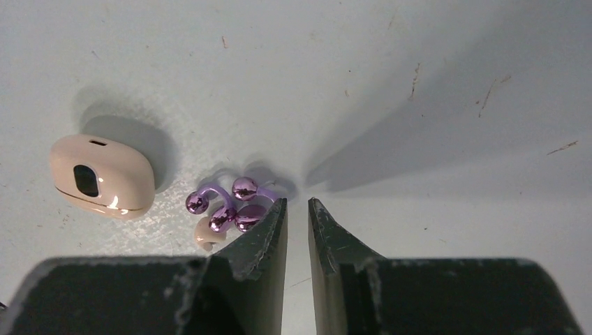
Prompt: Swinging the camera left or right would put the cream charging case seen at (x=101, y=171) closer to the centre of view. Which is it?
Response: left

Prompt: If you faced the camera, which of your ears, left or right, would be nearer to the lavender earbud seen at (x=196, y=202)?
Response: right

